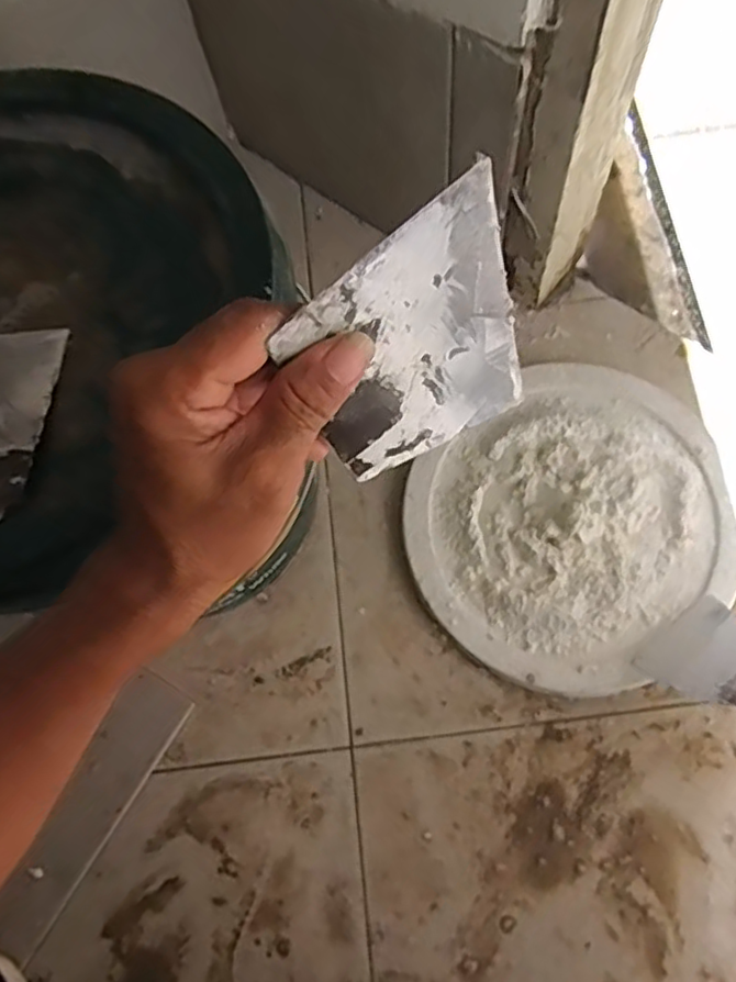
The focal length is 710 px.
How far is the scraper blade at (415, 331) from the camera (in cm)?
29.1
